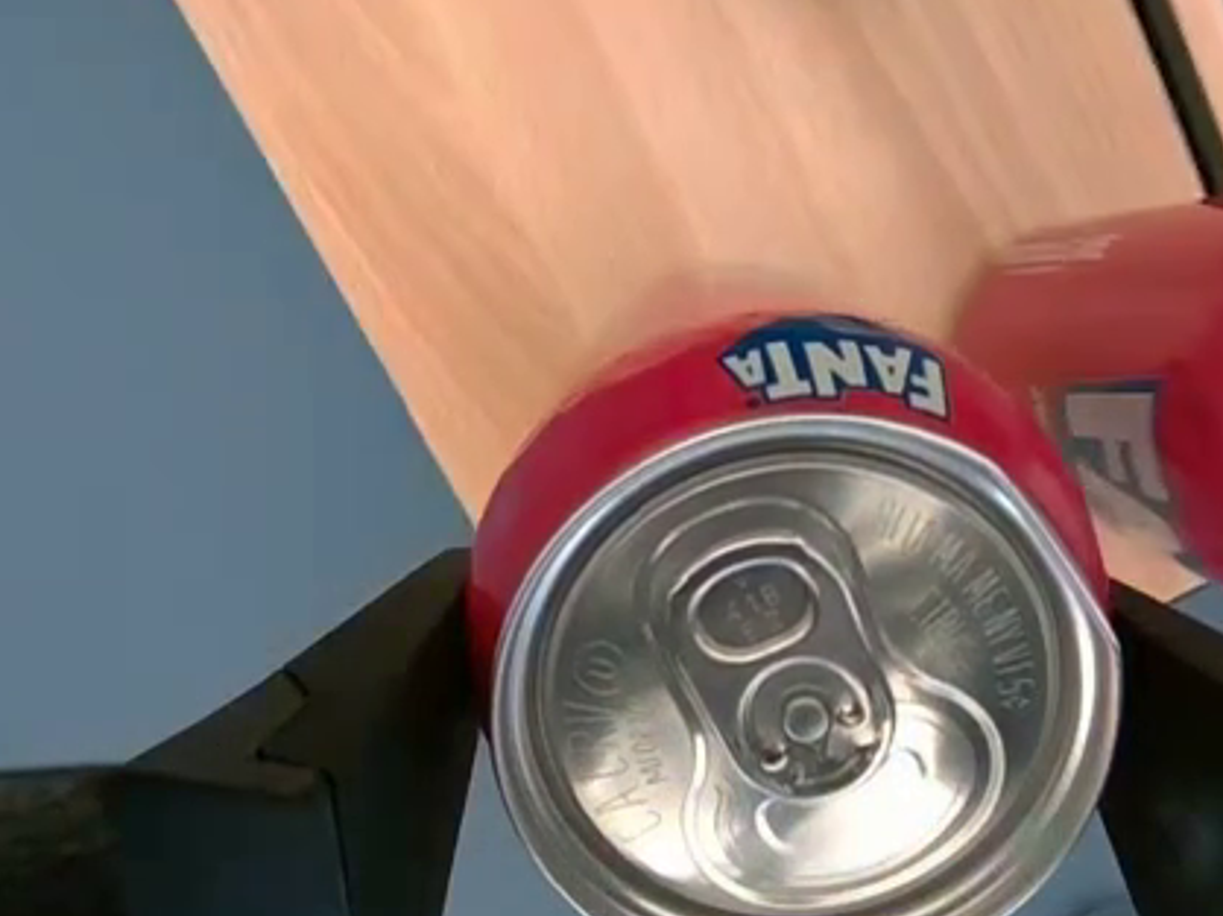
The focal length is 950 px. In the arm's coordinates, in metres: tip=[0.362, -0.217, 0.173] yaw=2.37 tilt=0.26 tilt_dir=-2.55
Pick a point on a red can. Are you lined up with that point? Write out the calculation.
Red can: pixel (797, 645)
Spot straight below the gripper: (790, 614)
Error right in the image ≈ -0.003 m
Error up in the image ≈ 0.005 m, after correcting for the viewing angle (in raw pixels, the point is below the landing spot)
Image right, in the arm's axes = (cos(yaw), sin(yaw)) = (cos(2.37), sin(2.37)) = (-0.717, 0.697)
Image up, in the arm's axes = (-sin(yaw), cos(yaw)) = (-0.697, -0.717)
Move = error right × image right + error up × image up = -0.003 × (-0.717, 0.697) + 0.005 × (-0.697, -0.717) = (-0.001, -0.006) m
Goal = tip + move = (0.362, -0.217) + (-0.001, -0.006) = (0.361, -0.223) m
Length of the move = √((-0.001)² + (-0.006)²) = 0.006 m
Lined up (within 0.02 m)? 0.006 < 0.02, so yes
